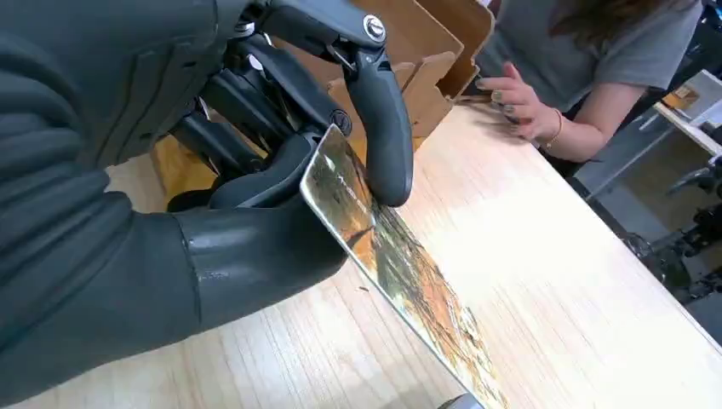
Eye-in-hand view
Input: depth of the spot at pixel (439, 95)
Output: 221 millimetres
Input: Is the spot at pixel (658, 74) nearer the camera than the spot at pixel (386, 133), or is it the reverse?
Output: the spot at pixel (386, 133)
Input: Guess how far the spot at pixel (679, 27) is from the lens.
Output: 642 millimetres
